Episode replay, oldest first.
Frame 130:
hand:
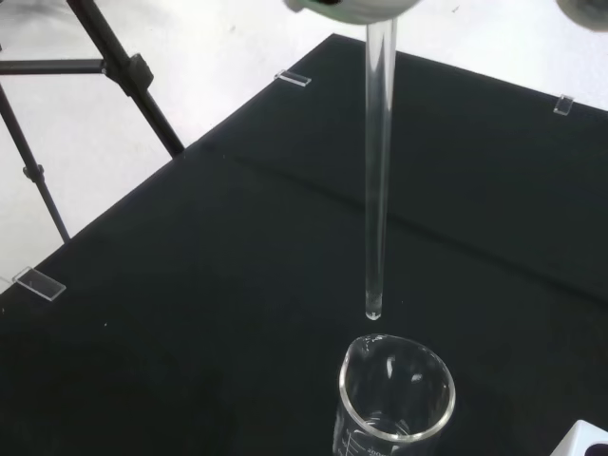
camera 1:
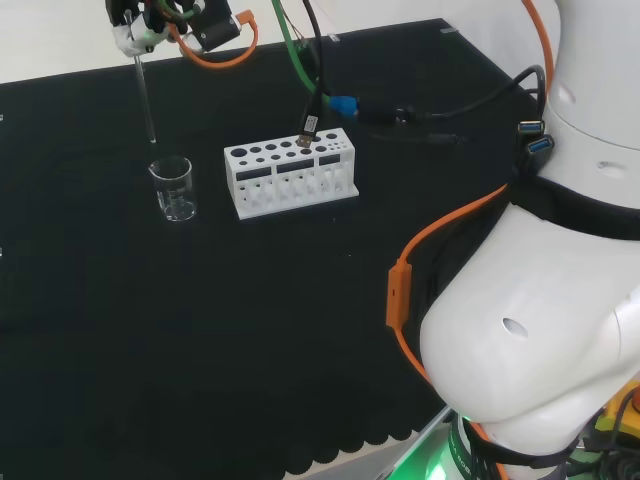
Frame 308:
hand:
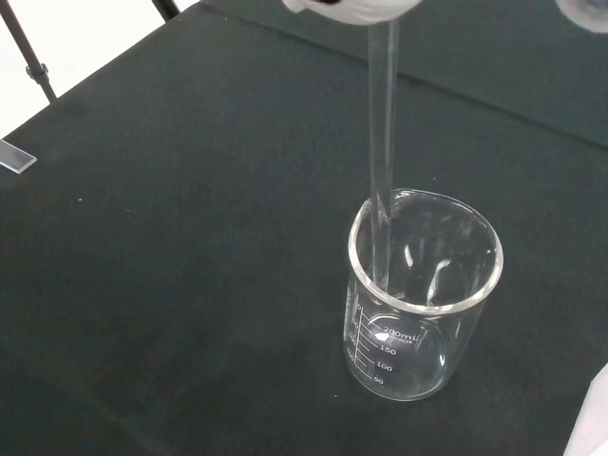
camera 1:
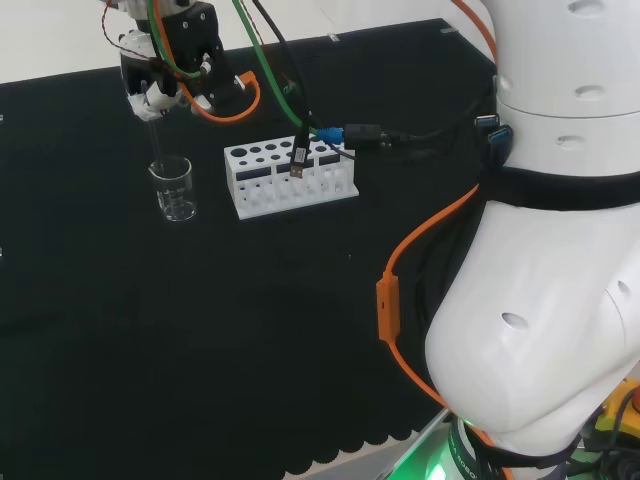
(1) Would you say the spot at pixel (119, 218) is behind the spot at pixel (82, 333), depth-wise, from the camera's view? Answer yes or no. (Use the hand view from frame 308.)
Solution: yes
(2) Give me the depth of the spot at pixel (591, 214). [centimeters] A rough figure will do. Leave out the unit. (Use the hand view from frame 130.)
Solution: 60
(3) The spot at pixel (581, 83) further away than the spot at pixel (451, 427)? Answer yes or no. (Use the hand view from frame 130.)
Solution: yes
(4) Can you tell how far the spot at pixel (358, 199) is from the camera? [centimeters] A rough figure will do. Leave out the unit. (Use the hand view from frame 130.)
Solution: 60
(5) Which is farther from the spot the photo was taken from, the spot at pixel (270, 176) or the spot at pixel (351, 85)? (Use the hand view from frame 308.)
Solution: spot at pixel (351, 85)
